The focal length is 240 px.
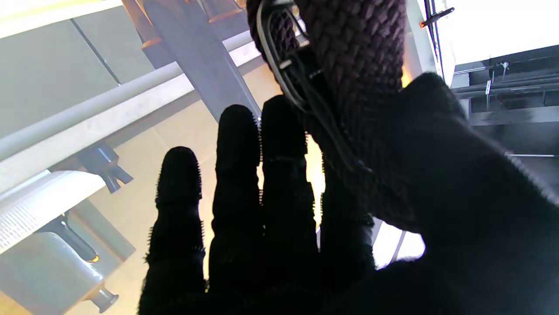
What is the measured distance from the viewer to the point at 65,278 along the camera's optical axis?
0.255 meters

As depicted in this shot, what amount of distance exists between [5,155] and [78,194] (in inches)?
2.86

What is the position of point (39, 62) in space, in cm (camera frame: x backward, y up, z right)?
(-25.3, 10.2, -26.0)

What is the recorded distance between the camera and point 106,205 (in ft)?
0.926

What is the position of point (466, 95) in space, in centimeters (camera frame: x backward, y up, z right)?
(-368.0, 96.3, 291.6)

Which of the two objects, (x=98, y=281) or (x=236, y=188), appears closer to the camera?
(x=236, y=188)

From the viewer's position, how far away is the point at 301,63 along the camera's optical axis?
8.2 cm

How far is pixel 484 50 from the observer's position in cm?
344.5

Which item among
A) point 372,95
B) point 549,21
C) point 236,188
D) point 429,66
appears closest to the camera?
point 372,95

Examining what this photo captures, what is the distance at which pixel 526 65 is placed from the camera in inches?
132.36

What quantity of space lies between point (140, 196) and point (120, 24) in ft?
0.727

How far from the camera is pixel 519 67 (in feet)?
11.200

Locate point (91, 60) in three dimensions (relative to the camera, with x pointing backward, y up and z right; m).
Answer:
(-0.282, 0.116, -0.224)

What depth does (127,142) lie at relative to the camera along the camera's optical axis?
0.982 ft

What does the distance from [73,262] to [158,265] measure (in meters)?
0.259

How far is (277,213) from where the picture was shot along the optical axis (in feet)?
0.328

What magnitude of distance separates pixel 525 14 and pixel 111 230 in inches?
170.39

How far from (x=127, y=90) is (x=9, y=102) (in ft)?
0.354

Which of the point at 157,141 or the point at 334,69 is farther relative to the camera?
the point at 157,141

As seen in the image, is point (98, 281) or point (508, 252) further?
point (98, 281)

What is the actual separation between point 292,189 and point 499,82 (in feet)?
15.912

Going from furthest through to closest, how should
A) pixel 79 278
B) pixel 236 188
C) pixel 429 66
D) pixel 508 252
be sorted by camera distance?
pixel 429 66, pixel 79 278, pixel 236 188, pixel 508 252

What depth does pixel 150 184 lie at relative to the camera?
0.313 meters
